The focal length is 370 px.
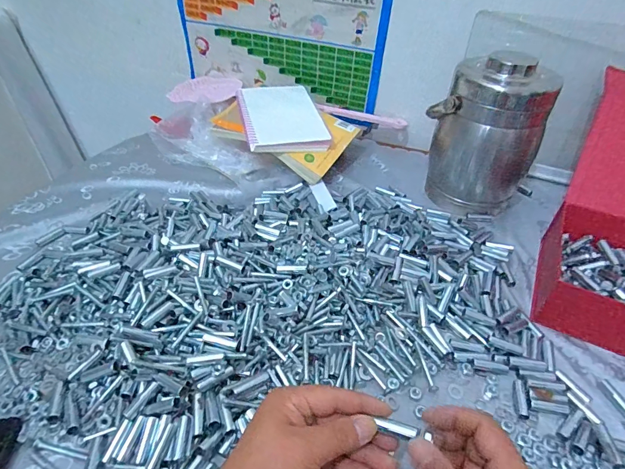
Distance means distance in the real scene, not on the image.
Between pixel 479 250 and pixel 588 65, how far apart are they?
1.337ft

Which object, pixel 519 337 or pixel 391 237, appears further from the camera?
pixel 391 237

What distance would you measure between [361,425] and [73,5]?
1.308 metres

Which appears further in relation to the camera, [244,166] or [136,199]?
[244,166]

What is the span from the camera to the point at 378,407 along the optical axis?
297 mm

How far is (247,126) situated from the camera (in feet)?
2.240

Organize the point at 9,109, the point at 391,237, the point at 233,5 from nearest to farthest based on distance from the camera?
the point at 391,237
the point at 233,5
the point at 9,109

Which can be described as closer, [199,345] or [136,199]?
[199,345]

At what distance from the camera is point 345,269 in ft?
1.541

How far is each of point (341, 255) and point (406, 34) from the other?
1.574 feet

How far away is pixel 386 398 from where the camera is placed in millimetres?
395

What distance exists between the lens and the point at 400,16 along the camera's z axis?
0.688m

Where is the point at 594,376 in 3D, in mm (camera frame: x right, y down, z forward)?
(317, 160, 419)

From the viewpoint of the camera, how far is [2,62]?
1.042 meters

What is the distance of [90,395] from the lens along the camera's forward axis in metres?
0.384

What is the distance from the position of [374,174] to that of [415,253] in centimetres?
26.1

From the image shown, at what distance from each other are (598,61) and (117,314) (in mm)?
847

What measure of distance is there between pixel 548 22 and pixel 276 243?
61.5 cm

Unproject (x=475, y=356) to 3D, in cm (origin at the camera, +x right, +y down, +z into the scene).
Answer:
(18.8, 14.1, 43.2)

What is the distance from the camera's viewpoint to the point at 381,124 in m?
0.819

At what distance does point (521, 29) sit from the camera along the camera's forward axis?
0.664 m

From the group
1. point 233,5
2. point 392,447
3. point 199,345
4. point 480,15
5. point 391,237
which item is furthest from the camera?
point 233,5

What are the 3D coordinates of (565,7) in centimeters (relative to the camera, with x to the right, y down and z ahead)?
(43.6, -39.0, 64.1)
